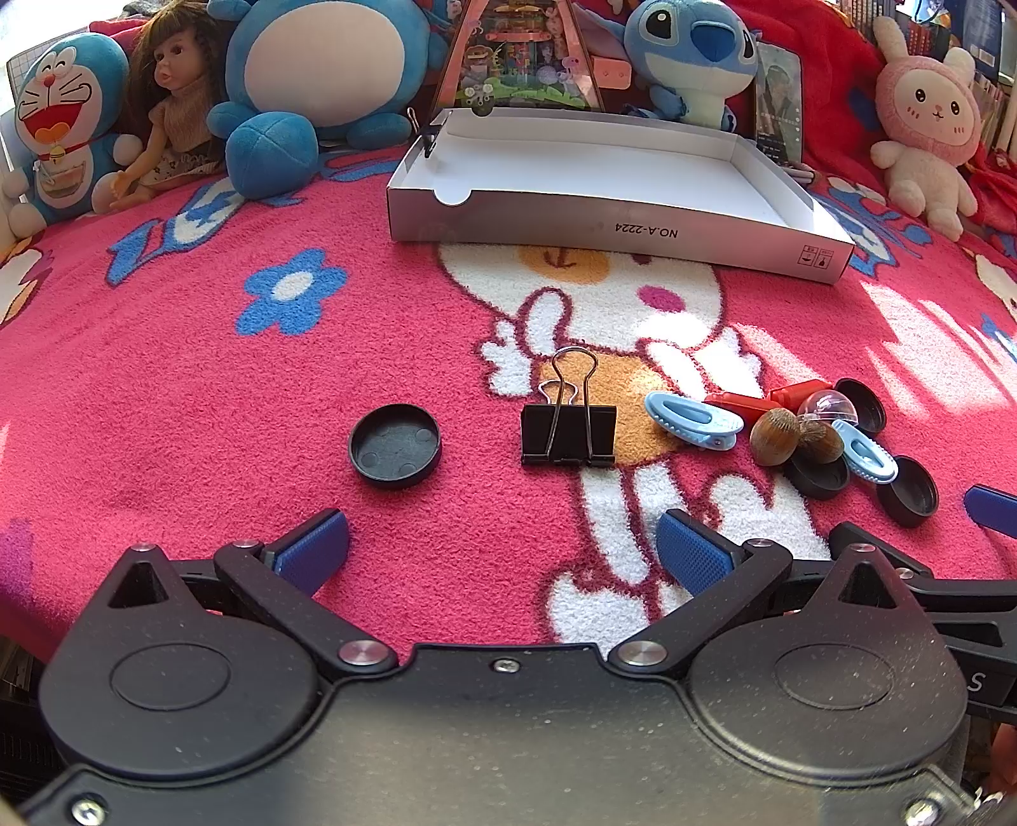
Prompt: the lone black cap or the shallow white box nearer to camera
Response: It's the lone black cap.

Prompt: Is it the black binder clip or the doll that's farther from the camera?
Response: I think the doll.

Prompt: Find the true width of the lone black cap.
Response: Just about 3.4 centimetres.

